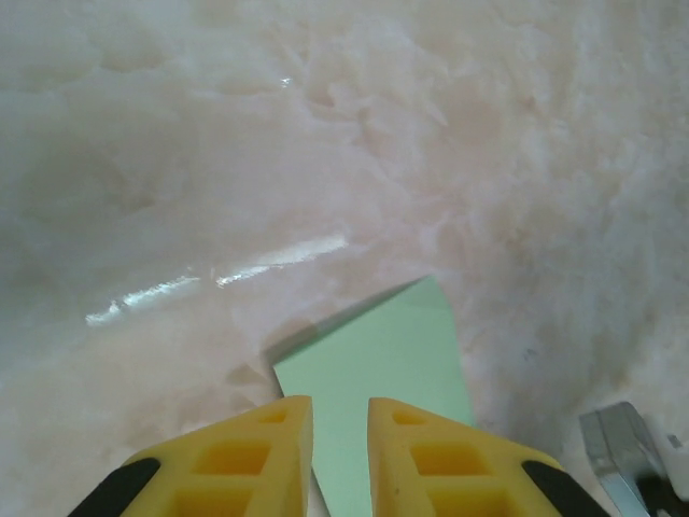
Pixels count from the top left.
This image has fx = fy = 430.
At what distance from the camera does the paper located at <393, 350> appear (cm)? Round it. Format: JSON
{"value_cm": 19}
Distance, the paper located at <393, 350> to point <610, 349> (cm)? Round it. Format: JSON
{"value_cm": 21}
What's the camera's distance to point <327, 431> (cm)? Round it. Format: JSON
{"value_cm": 17}
